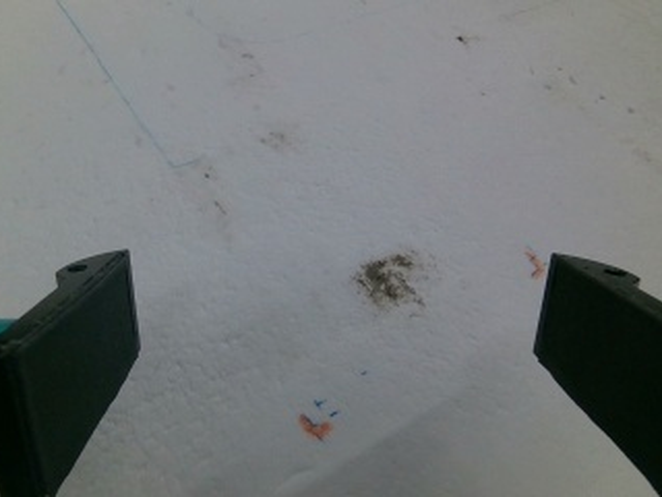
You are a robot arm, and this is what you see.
From the camera's point of view, is pixel (425, 425) or pixel (104, 264) farther away? Use a full sentence.
=> Of pixel (104, 264) and pixel (425, 425), the camera is farther from pixel (425, 425).
From the camera's point of view, is pixel (100, 127) or pixel (214, 421) farther away? Use a full sentence.
=> Of pixel (214, 421) and pixel (100, 127), the camera is farther from pixel (100, 127).
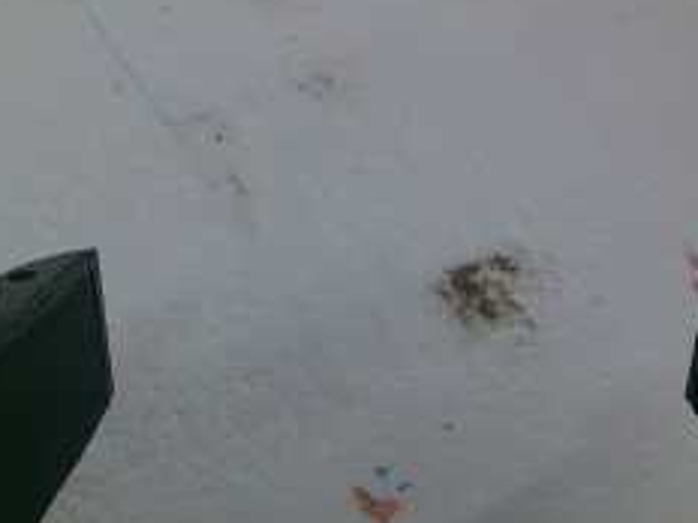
From the camera's point of view, is pixel (449, 205) or pixel (25, 521) farther away? Use a full sentence.
=> Of pixel (25, 521) and pixel (449, 205), the camera is farther from pixel (449, 205).
From the camera's point of view, is pixel (446, 368) or pixel (506, 37) farther away? Use a full sentence.
=> Of pixel (506, 37) and pixel (446, 368), the camera is farther from pixel (506, 37).
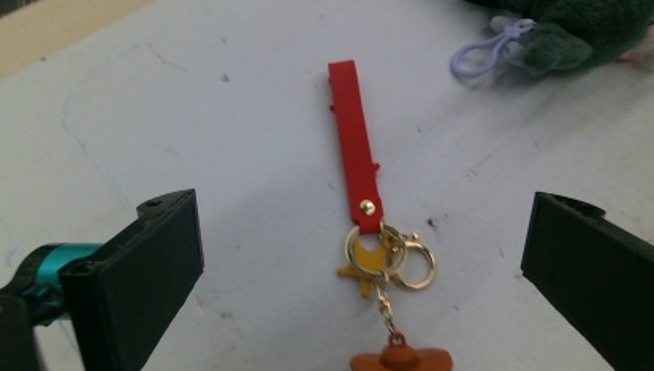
From the camera's point of view, is pixel (469, 53) or pixel (184, 348) farther away? Use a full sentence.
=> Of pixel (184, 348) and pixel (469, 53), the camera is farther from pixel (469, 53).
From the camera's point of view, is pixel (219, 27) or pixel (62, 143) farther away? Use a full sentence.
=> Of pixel (62, 143) and pixel (219, 27), the camera is farther from pixel (219, 27).
